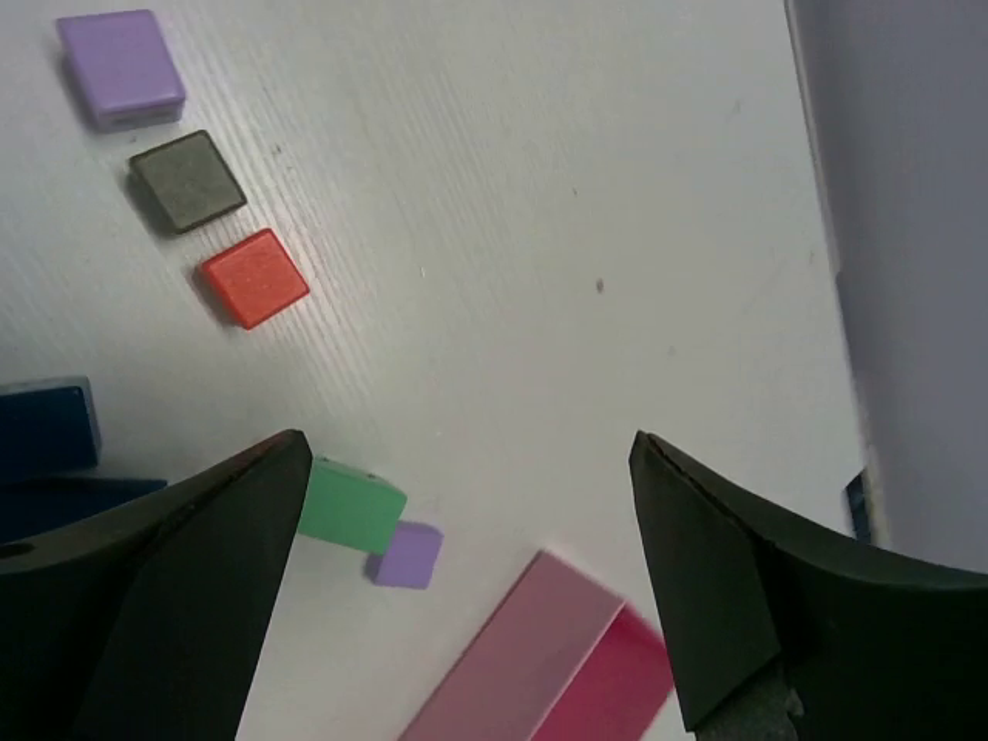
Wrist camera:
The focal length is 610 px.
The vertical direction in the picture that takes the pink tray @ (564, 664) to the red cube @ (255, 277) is up.
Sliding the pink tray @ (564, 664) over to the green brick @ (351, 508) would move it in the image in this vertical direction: up.
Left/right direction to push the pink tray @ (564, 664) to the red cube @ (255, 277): left.
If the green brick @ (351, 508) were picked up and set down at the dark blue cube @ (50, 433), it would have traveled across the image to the left.
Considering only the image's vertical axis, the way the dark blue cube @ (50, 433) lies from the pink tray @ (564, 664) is up.
